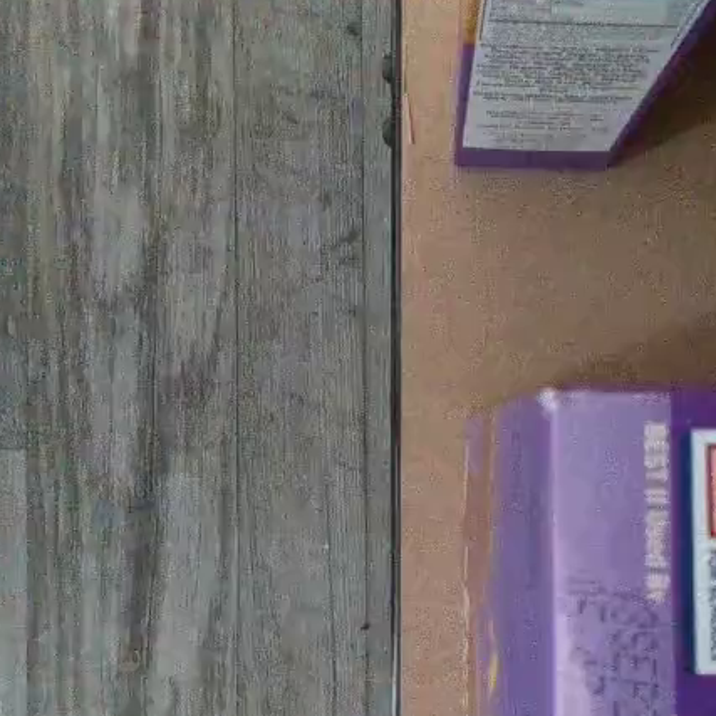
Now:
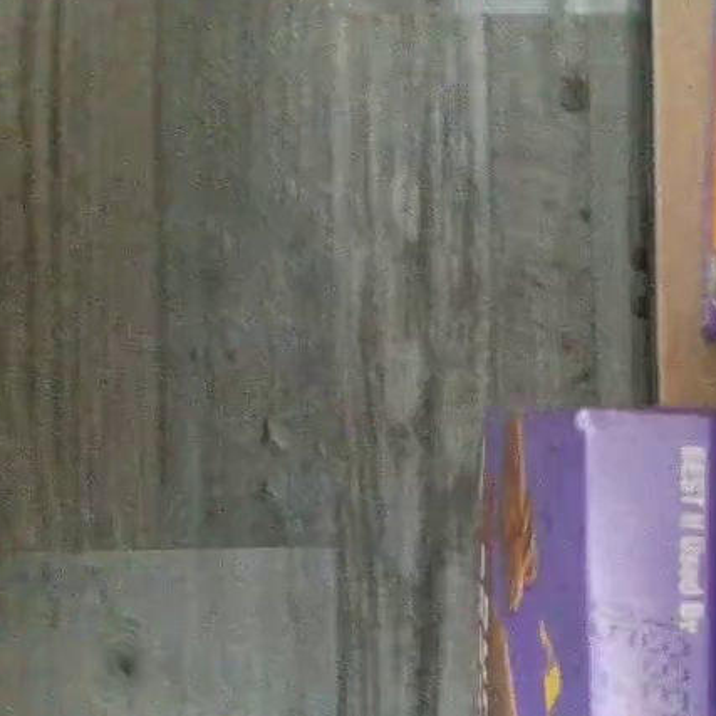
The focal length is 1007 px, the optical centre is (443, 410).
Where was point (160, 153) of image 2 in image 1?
out of view
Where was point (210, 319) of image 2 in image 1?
out of view
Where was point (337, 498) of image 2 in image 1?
[30, 387]
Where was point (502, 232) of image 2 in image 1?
[245, 52]
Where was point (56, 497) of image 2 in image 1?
out of view
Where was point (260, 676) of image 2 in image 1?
out of view
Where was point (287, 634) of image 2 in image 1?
out of view
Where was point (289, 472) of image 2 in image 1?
out of view
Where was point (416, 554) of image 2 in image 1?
[131, 458]
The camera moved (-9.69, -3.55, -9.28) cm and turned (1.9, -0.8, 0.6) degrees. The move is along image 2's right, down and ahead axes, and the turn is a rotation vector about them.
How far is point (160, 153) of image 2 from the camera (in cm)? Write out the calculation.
In image 1: out of view, so can't triangulate
Estimated depth ≈ 47.5 cm
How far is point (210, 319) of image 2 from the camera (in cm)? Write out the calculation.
In image 1: out of view, so can't triangulate
Estimated depth ≈ 47.1 cm
